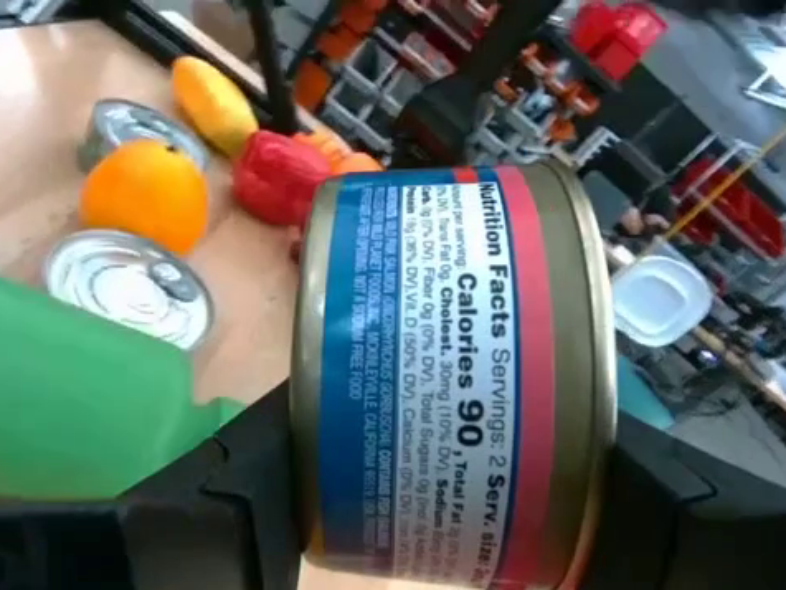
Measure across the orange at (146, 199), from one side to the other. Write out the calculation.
True span ≈ 5.5 cm
Opposite edges: (136, 234), (164, 144)
Apparent span = √((164 - 136)² + (234 - 144)²) = 94 px
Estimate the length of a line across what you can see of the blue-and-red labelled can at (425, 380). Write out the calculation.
True span ≈ 4.5 cm
Opposite edges: (293, 383), (614, 376)
Apparent span = √((614 - 293)² + (383 - 376)²) = 321 px
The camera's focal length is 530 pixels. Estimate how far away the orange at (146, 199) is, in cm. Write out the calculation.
Depth = focal length · true span / apparent span = 530 · 5.5 / 94 = 31.0 cm
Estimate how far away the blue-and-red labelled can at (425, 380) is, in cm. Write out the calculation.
Depth = focal length · true span / apparent span = 530 · 4.5 / 321 = 7.4 cm
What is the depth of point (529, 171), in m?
0.092
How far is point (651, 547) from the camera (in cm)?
6.3
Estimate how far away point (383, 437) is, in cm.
7.5
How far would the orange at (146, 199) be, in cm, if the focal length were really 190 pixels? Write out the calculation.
Depth = focal length · true span / apparent span = 190 · 5.5 / 94 = 11.1 cm
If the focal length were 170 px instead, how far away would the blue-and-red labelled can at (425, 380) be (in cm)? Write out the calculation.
Depth = focal length · true span / apparent span = 170 · 4.5 / 321 = 2.4 cm
